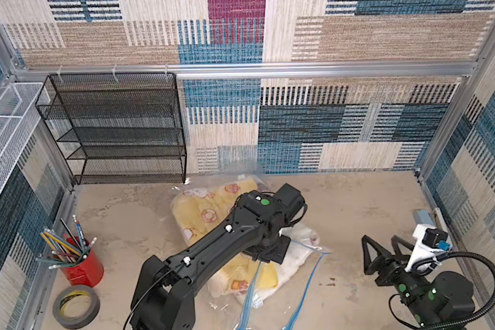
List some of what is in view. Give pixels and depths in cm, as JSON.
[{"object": "black wire mesh shelf", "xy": [105, 125], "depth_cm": 110.7}, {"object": "red pencil cup", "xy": [92, 271], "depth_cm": 97.5}]
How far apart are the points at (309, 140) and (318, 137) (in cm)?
2.6
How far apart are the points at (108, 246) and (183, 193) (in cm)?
26.5
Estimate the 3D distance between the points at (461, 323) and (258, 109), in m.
0.746
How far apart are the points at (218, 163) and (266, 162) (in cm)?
15.9
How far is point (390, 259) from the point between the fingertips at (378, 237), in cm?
9.9
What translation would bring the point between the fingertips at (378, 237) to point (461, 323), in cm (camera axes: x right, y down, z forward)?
5.9, 12.7, -18.7
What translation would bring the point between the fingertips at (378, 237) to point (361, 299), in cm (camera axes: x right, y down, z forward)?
2.0, 17.1, 16.5
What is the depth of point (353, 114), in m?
1.099
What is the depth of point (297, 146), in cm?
118.7
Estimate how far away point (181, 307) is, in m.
0.530
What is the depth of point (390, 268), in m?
0.690
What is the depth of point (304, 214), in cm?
77.7
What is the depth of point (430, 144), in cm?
117.7
